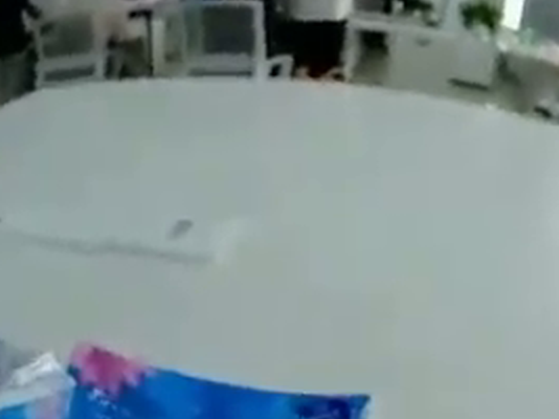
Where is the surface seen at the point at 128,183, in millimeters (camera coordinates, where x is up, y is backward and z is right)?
(30, -411, -144)

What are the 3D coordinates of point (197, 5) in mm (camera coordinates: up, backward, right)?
(1077, -2120, -444)

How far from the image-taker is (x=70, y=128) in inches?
24.35

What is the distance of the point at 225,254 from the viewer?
296 millimetres

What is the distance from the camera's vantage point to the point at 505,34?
8.902 feet

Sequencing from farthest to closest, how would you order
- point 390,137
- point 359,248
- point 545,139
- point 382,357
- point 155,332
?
1. point 545,139
2. point 390,137
3. point 359,248
4. point 155,332
5. point 382,357

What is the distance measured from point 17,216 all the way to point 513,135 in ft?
2.13

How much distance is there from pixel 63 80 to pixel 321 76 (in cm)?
165.8

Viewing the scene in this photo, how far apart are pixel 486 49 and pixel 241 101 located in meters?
2.54

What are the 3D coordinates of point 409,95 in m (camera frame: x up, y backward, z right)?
(0.220, -0.786, 0.230)

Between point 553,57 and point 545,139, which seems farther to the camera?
point 553,57

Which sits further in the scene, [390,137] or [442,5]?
[442,5]

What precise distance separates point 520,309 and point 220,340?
182 mm

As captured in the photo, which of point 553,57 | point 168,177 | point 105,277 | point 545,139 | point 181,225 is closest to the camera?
point 105,277

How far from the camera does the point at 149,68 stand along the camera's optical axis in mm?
3245

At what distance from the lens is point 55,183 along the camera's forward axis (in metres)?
0.43

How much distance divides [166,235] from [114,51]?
9.600 feet

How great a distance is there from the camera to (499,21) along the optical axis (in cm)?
278.0

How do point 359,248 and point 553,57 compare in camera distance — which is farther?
point 553,57

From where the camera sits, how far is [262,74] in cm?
219.1

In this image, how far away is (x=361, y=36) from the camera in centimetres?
271.9

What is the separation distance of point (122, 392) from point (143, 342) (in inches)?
2.98

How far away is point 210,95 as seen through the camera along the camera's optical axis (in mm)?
739
